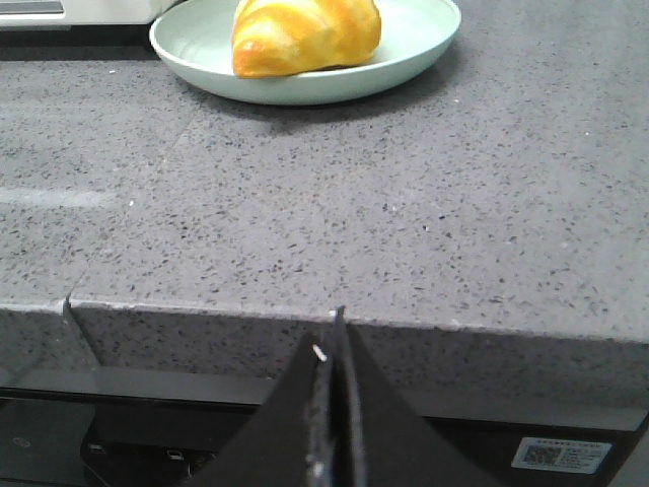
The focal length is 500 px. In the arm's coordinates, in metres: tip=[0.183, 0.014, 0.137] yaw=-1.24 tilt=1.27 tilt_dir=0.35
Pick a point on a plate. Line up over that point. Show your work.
Plate: at (190, 36)
Spot straight below the gripper: (341, 438)
Gap right in the picture ≈ -0.093 m
Gap up in the picture ≈ 0.286 m
Picture right, in the arm's axes = (cos(yaw), sin(yaw)) = (cos(-1.24), sin(-1.24)) = (0.325, -0.946)
Picture up, in the arm's axes = (-sin(yaw), cos(yaw)) = (0.946, 0.325)
Move = gap right * picture right + gap up * picture up = -0.093 * (0.325, -0.946) + 0.286 * (0.946, 0.325) = (0.240, 0.181) m
New position = tip + move = (0.183, 0.014) + (0.240, 0.181) = (0.423, 0.195) m
Length of the move = sqrt(0.240^2 + 0.181^2) = 0.301 m
Lined up to begin with (within 0.02 m)? 0.301 >= 0.02, so no
